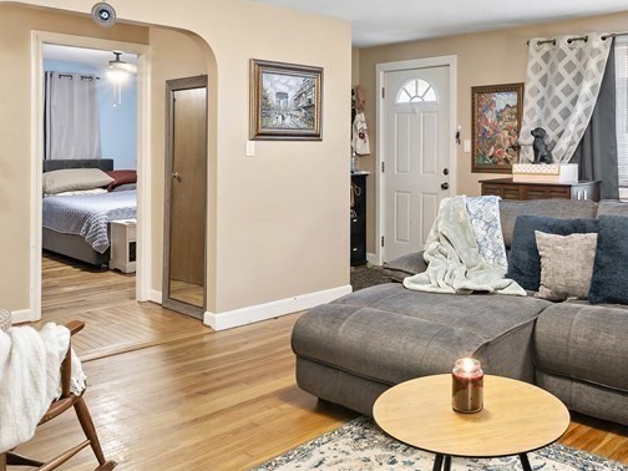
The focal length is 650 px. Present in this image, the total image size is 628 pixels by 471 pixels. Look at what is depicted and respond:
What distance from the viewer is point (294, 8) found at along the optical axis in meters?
5.07

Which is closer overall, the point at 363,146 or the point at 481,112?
the point at 481,112

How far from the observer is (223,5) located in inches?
186

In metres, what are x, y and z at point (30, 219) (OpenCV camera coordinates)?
(-2.08, -0.12, 5.26)

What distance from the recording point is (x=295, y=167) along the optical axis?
5.27m

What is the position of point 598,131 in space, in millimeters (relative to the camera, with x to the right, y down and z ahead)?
(2309, -845, 4989)

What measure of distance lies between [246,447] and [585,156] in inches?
145

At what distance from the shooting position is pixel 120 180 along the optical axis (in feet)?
31.2

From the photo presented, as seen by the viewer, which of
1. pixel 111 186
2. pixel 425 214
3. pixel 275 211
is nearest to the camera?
pixel 275 211

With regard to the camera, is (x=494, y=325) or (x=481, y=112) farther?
(x=481, y=112)

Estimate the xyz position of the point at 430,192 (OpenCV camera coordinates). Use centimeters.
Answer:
(119, -43, 647)

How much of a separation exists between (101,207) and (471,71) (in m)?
4.20

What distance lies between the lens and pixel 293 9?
16.7 feet

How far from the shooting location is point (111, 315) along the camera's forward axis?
5.37 meters

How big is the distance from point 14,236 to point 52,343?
3230 millimetres

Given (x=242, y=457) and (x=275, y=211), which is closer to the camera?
(x=242, y=457)

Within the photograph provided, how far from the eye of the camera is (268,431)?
3.05 m

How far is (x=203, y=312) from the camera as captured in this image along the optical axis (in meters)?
5.16

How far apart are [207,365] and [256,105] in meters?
1.95

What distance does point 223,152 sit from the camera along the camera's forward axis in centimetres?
480

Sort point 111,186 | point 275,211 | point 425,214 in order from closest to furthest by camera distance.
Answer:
point 275,211
point 425,214
point 111,186

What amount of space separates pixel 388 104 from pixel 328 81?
1.61 meters

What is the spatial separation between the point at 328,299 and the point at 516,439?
12.7 ft
